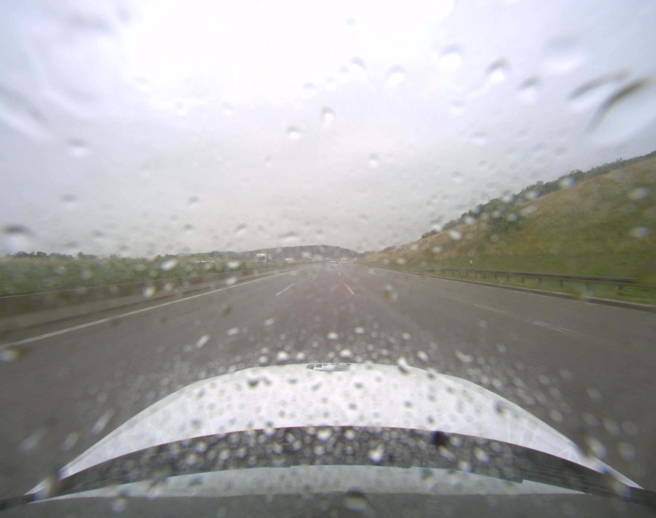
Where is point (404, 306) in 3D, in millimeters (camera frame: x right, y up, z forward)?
(2519, -1539, 9127)

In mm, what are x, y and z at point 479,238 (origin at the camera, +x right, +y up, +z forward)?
(18081, 2402, 32971)

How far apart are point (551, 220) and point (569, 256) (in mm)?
8311

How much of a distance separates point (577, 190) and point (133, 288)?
117 ft

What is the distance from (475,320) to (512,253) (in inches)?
783

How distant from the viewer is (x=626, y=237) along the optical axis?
1523cm

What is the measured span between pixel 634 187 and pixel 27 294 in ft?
104

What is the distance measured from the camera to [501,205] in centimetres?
2932

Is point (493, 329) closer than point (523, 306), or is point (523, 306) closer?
point (493, 329)

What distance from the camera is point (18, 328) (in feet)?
20.7

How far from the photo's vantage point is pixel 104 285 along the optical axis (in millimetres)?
9327

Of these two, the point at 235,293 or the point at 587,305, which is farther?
the point at 235,293

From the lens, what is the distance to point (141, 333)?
6064 millimetres

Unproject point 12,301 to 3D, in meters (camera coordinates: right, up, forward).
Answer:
(-7.47, -0.99, 6.40)

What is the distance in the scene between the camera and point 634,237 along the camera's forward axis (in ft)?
48.9

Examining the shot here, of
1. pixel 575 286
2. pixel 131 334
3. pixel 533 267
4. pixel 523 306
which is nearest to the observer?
pixel 131 334

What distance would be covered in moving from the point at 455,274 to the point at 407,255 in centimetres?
3278

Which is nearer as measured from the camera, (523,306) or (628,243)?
(523,306)

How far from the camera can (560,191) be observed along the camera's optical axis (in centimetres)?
2911

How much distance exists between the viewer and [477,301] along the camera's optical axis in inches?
393

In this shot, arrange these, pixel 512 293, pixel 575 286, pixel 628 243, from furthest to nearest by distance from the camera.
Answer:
pixel 628 243 → pixel 575 286 → pixel 512 293

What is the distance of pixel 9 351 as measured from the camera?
16.1 feet

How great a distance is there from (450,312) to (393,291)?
5.77 meters
